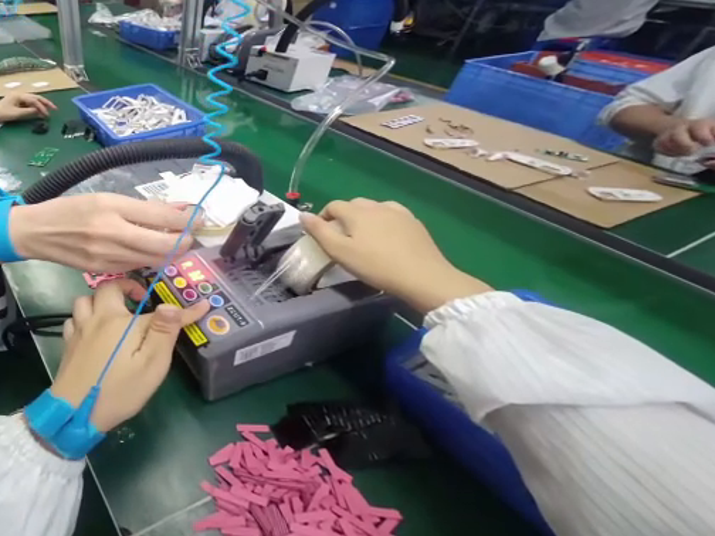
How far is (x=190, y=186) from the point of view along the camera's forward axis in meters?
0.454

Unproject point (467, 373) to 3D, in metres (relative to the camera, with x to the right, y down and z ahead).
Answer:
(0.047, 0.068, 0.290)

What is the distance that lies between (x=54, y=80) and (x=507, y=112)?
1756 millimetres

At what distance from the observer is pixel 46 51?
1083 mm

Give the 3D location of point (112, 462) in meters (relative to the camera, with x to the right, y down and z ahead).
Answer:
(-0.183, 0.211, 0.345)

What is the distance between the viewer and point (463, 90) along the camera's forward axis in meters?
2.141

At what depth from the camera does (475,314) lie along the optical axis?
0.314 metres

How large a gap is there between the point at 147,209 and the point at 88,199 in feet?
0.135

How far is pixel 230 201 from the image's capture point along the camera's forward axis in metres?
0.439

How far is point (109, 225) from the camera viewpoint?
24.0 cm

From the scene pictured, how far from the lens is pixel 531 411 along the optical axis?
0.952ft

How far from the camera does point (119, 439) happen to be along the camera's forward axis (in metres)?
0.353

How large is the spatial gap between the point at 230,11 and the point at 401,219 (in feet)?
5.040

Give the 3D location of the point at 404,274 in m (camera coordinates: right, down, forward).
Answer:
(0.027, 0.005, 0.346)

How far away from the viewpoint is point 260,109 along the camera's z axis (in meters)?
1.161
